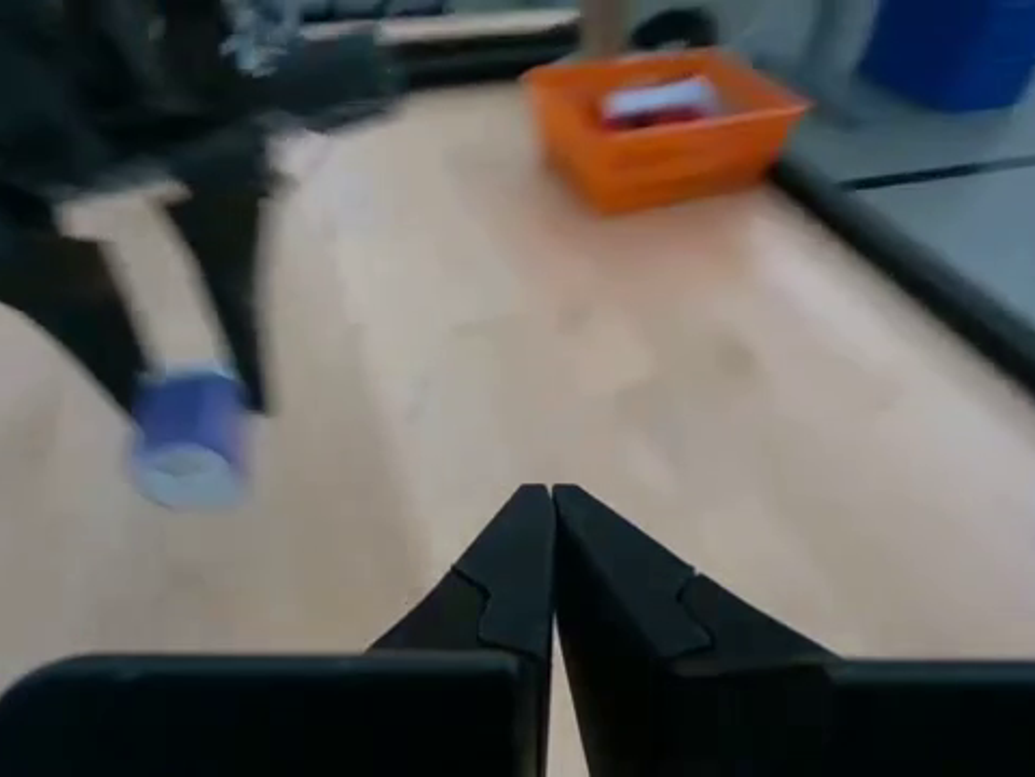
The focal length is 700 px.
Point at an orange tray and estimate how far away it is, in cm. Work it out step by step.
Pixel: (656, 165)
Endpoints: (542, 143), (801, 116)
Size in the image = √((801 − 542)² + (143 − 116)²) = 260 px
Actual size ≈ 16.4 cm
Depth = focal length × actual size / size in the image = 700 × 16.4 / 260 = 44.2 cm
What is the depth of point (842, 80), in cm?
292.8
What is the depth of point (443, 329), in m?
0.361
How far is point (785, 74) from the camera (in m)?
2.850
